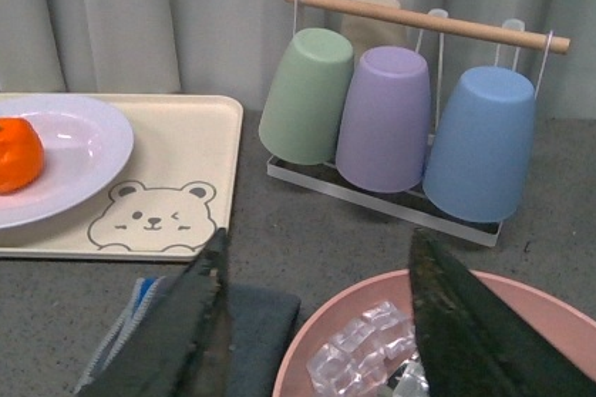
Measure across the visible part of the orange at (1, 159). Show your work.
True size: about 7.4 cm
Edges: (1, 117), (1, 192)
Size in pixels = 192 - 117 = 75 px
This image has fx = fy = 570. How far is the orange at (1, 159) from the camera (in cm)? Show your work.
Depth = focal length * true size / size in pixels = 570 * 7.4 / 75 = 56.2 cm
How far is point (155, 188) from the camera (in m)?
0.567
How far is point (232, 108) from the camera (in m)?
0.696
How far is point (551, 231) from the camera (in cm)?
51.9
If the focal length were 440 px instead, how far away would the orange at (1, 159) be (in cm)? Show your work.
Depth = focal length * true size / size in pixels = 440 * 7.4 / 75 = 43.4 cm
